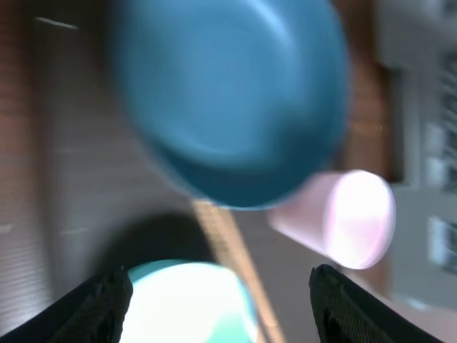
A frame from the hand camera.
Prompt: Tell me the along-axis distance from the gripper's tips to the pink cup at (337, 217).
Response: The pink cup at (337, 217) is 0.120 meters ahead.

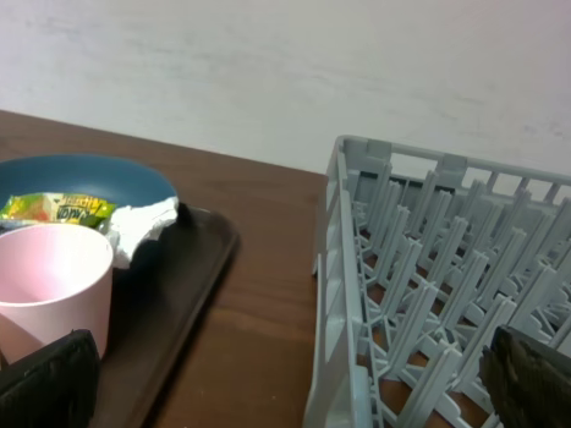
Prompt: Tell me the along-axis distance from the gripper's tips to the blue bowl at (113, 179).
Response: The blue bowl at (113, 179) is 0.339 meters ahead.

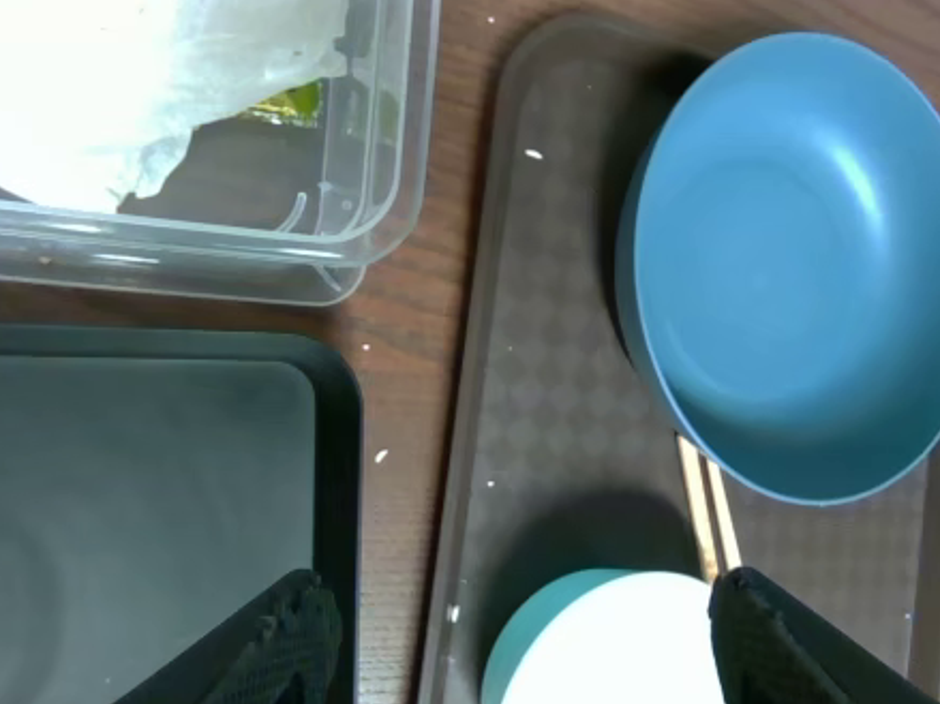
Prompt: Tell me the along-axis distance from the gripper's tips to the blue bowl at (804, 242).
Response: The blue bowl at (804, 242) is 0.272 meters ahead.

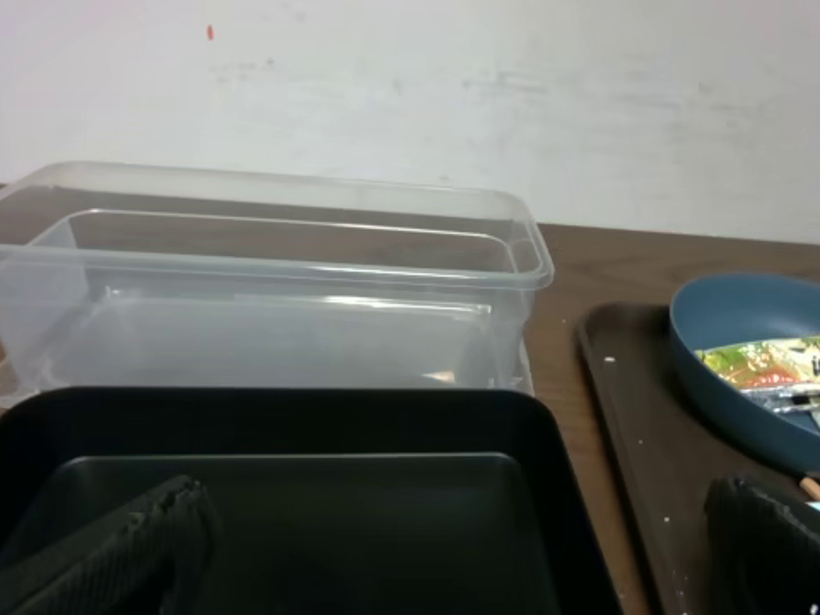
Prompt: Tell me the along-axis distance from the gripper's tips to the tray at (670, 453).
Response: The tray at (670, 453) is 0.193 meters ahead.

